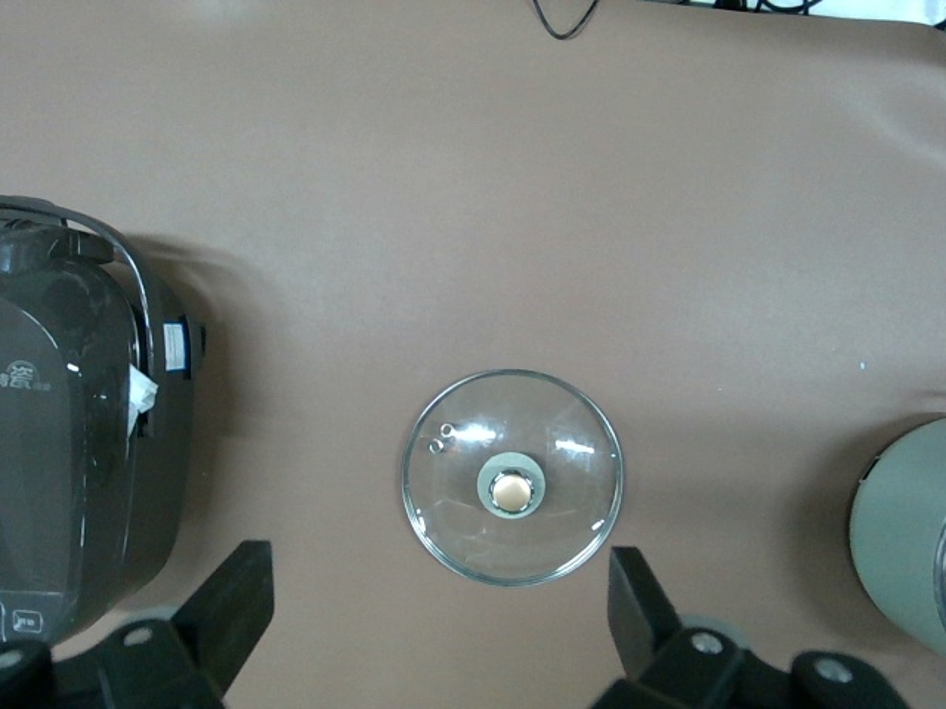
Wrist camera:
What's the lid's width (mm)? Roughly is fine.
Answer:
240 millimetres.
